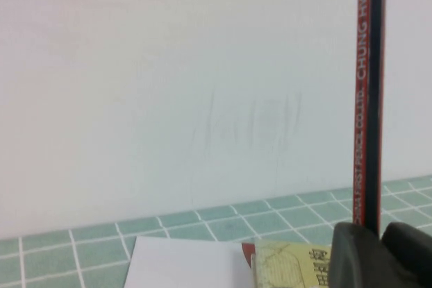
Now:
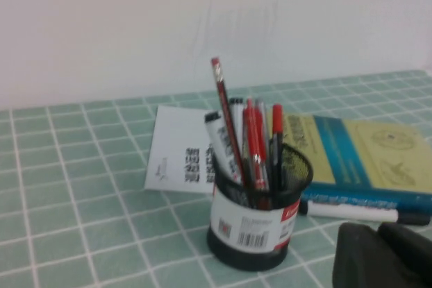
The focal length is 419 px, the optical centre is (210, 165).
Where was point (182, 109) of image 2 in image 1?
[171, 241]
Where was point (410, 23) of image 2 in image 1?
out of view
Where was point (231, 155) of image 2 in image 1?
out of view
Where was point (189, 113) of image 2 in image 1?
[183, 248]
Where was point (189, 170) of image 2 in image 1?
out of view
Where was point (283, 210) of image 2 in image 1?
out of view
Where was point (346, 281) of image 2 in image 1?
on the gripper
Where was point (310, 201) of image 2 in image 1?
out of view
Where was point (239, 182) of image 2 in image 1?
out of view
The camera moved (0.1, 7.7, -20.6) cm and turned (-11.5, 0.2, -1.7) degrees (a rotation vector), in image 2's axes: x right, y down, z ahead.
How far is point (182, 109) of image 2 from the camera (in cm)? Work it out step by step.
Same point in image 1: (171, 241)
Lens distortion: small
Without the rotation = (171, 241) rotated by (11.5, -0.2, 1.7) degrees = (169, 155)
Parallax in y = 155 - 109 = 46 px
Pixels from centre = 155 - 165 = -10 px
Depth = (focal length · move down - pixels from centre · move ahead) / parallax = (419 · 7.7 - (-10) · (-20.6)) / 46 = (3226.3 - 206) / 46 = 3020.3 / 46 = 65.7 cm
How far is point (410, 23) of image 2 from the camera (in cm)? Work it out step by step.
Same point in image 1: out of view, so can't triangulate
Depth ≈ 78.1 cm
